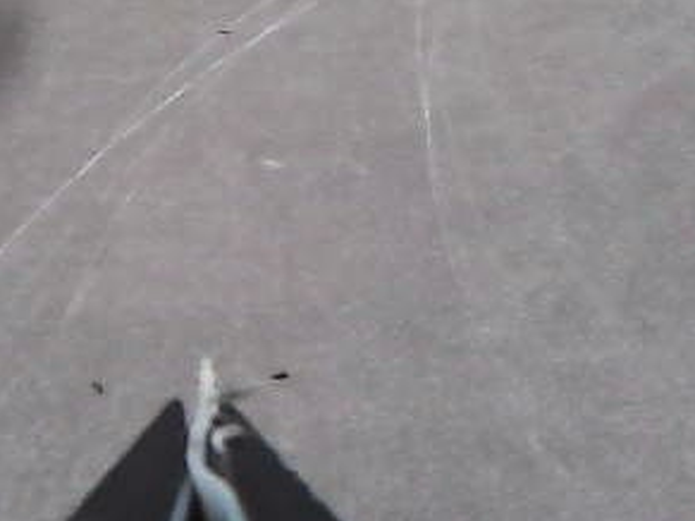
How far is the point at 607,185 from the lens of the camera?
41.2 cm

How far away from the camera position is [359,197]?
1.293 feet

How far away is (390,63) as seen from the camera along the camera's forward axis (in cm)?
48.6

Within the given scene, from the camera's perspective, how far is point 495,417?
307 mm

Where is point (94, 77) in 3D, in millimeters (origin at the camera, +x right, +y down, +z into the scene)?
(-110, -80, 459)

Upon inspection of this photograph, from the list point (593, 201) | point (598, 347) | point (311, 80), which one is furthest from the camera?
point (311, 80)

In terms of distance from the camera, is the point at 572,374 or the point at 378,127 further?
the point at 378,127

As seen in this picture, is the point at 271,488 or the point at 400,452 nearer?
the point at 271,488

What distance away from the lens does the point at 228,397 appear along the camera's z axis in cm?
30.5

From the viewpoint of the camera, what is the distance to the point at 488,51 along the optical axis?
0.504 metres

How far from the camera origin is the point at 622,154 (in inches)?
17.05

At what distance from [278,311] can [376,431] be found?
0.057m

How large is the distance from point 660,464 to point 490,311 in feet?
0.231

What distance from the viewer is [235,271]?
1.159ft

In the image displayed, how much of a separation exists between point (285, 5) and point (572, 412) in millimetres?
294

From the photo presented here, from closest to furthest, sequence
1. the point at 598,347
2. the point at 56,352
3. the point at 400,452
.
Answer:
the point at 400,452
the point at 56,352
the point at 598,347

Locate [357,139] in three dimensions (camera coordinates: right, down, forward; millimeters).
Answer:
(4, -48, 429)

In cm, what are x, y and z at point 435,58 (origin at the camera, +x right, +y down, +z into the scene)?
(4.0, -9.2, 49.4)

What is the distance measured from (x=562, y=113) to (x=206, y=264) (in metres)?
0.179

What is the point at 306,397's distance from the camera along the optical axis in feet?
1.008

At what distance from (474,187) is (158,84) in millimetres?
146

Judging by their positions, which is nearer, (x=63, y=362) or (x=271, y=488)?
(x=271, y=488)

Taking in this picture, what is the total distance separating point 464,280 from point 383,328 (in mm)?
38
